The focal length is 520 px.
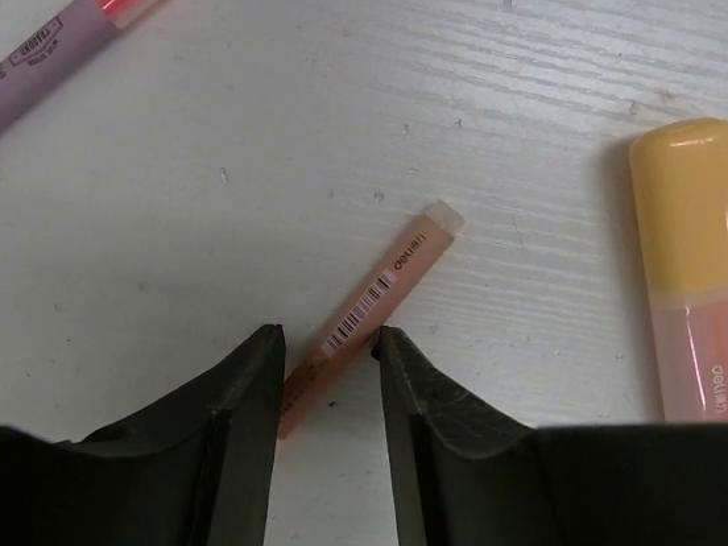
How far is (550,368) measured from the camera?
0.15 metres

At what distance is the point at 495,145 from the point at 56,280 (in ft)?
0.43

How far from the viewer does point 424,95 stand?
0.459 feet

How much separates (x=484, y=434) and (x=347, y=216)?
3.32 inches

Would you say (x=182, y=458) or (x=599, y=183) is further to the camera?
(x=599, y=183)

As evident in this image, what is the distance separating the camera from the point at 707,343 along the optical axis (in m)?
0.13

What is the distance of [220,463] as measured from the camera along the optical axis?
0.07 meters

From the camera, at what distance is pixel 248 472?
9.3 centimetres

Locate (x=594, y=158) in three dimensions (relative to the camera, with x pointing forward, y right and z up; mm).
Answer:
(142, 63, 31)

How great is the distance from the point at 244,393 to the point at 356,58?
0.09m

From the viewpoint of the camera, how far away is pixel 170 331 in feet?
0.49

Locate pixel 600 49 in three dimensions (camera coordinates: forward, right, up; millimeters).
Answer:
(138, 63, 59)

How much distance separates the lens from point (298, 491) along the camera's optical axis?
15.9 cm

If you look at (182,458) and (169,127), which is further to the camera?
(169,127)

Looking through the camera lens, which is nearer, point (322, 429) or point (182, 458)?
point (182, 458)

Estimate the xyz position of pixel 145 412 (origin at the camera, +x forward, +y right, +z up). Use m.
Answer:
(0.085, -0.037, -0.023)

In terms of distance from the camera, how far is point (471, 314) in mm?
149

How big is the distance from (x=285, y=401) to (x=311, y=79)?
0.09 m

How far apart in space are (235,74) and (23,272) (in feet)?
0.28

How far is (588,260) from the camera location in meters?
0.15

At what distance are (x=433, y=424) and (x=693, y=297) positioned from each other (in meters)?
0.09
